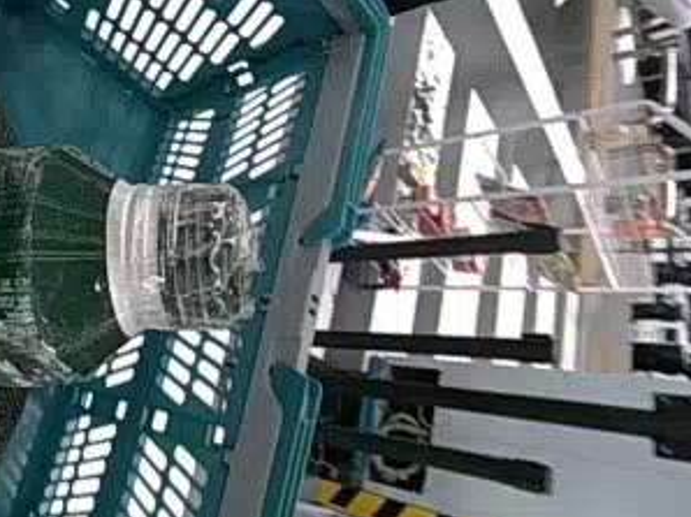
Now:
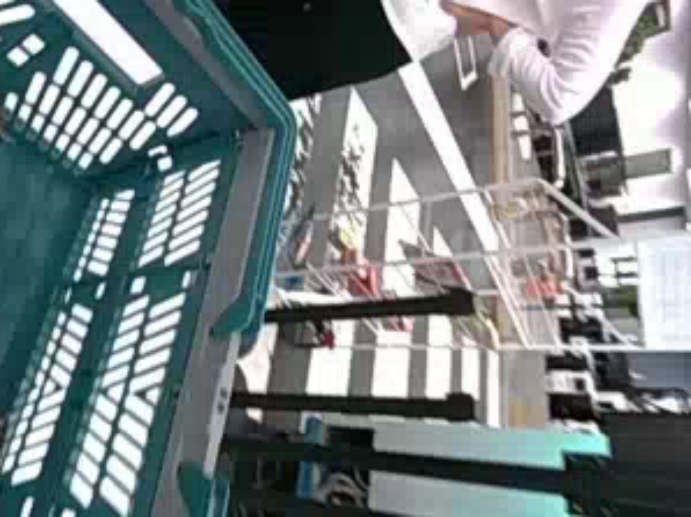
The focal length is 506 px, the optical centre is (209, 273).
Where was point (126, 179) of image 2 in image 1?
[205, 98]
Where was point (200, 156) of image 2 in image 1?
[284, 68]
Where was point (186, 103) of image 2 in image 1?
[272, 9]
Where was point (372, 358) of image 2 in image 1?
[439, 299]
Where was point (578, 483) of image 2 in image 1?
[669, 426]
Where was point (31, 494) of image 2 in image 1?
[124, 398]
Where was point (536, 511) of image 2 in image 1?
[617, 453]
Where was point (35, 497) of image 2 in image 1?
[129, 399]
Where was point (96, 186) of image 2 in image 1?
[173, 109]
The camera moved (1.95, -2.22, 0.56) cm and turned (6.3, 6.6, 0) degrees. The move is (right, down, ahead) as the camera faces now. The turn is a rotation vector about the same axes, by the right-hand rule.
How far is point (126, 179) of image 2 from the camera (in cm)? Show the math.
In image 1: (205, 98)
Lens distortion: small
Corrected for the turn = (205, 98) rotated by (-6.3, -6.6, 0) degrees = (147, 157)
Parallax in y = 157 − 179 = -22 px
Pixels from centre = 157 − 273 = -116 px
Depth = (focal length × move down − pixels from centre × move ahead) / parallax = (506 × (-2.22) − (-116) × 0.56) / (-22) = (-1123.32 − (-64.96)) / (-22) = -1058.36 / (-22) = 48.1 cm
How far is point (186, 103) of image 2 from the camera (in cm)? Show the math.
In image 1: (272, 9)
Lens distortion: small
Corrected for the turn = (272, 9) rotated by (-6.3, -6.6, 0) degrees = (212, 78)
Parallax in x = 212 − 186 = 26 px
Pixels from centre = 212 − 209 = 3 px
Depth = (focal length × move right − pixels from centre × move ahead) / parallax = (506 × 1.95 − 3 × 0.56) / 26 = (986.7 − 1.68) / 26 = 985.02 / 26 = 37.9 cm
